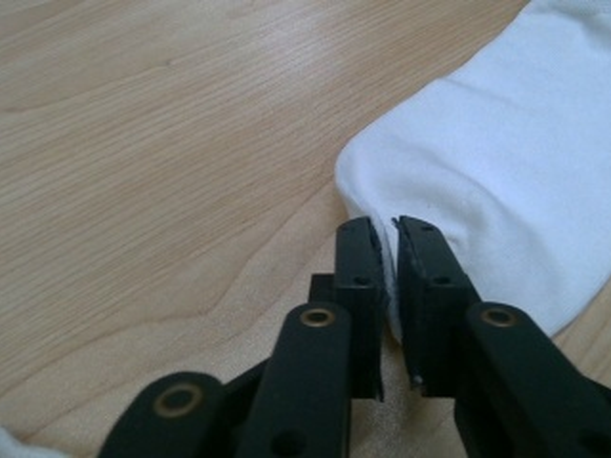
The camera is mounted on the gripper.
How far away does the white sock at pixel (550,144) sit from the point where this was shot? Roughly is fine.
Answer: Approximately 13 cm.
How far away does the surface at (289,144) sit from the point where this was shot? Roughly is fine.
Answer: Approximately 14 cm.
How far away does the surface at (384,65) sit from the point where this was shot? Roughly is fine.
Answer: Approximately 15 cm.
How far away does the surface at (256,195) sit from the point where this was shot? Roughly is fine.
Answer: Approximately 13 cm.
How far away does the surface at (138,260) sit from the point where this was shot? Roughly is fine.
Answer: Approximately 12 cm.
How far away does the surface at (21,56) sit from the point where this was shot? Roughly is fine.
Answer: Approximately 17 cm.
